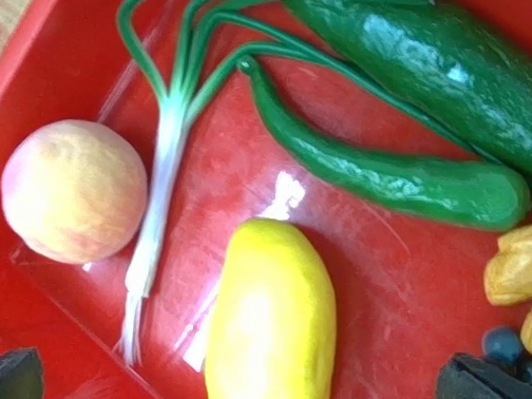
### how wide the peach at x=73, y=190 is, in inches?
2.9

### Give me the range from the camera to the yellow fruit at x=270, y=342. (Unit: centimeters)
31.0

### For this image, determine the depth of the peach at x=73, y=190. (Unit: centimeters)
33.2

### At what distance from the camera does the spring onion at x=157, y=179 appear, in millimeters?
373

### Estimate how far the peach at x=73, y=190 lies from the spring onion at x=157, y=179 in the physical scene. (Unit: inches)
2.2

